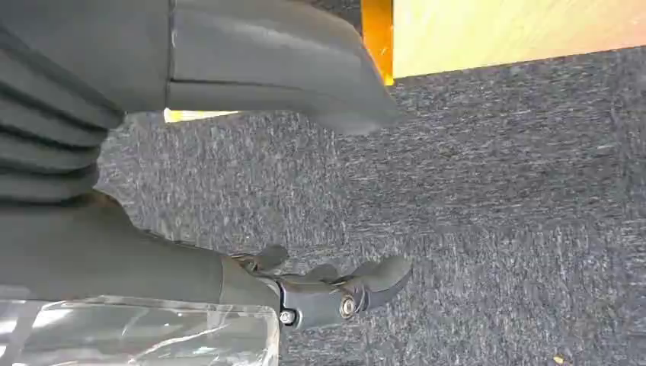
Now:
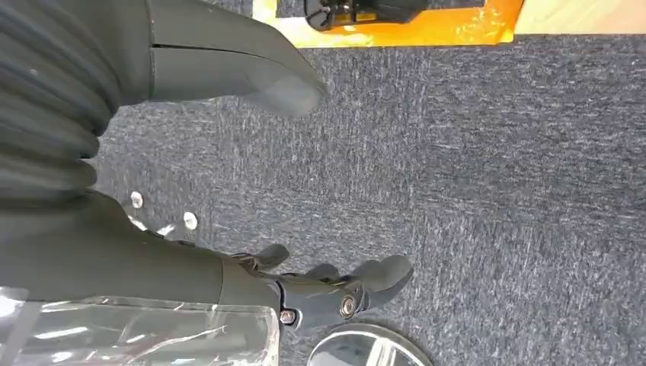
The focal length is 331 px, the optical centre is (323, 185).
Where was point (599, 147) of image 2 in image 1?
[480, 154]
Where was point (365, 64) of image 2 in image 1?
[277, 121]
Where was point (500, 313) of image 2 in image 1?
[450, 319]
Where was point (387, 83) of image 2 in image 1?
[300, 134]
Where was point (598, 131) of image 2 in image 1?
[476, 142]
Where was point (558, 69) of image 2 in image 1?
[433, 99]
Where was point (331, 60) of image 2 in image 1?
[246, 122]
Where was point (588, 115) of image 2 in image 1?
[465, 131]
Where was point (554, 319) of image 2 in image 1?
[493, 311]
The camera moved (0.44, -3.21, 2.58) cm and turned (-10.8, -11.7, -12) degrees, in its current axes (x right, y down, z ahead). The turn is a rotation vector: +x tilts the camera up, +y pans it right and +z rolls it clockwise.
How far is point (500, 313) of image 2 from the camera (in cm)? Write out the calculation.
Same point in image 1: (450, 319)
Lens distortion: small
Without the rotation = (450, 319) rotated by (10.8, 11.7, 12) degrees = (497, 291)
Shift in y = 291 − 313 = -22 px
Pixels from centre = 291 − 185 = 106 px
Depth = (focal length × move down − pixels from centre × move ahead) ÷ shift = (331 × (-3.21) − 106 × 2.58) ÷ (-22) = (-1062.51 − 273.48) ÷ (-22) = -1335.99 ÷ (-22) = 60.7 cm
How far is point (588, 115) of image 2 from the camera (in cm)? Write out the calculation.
Same point in image 1: (465, 131)
Lens distortion: small
Without the rotation = (465, 131) rotated by (10.8, 11.7, 12) degrees = (580, 98)
Shift in y = 98 − 115 = -17 px
Pixels from centre = 98 − 185 = -87 px
Depth = (focal length × move down − pixels from centre × move ahead) ÷ shift = (331 × (-3.21) − (-87) × 2.58) ÷ (-17) = (-1062.51 − (-224.46)) ÷ (-17) = -838.05 ÷ (-17) = 49.3 cm
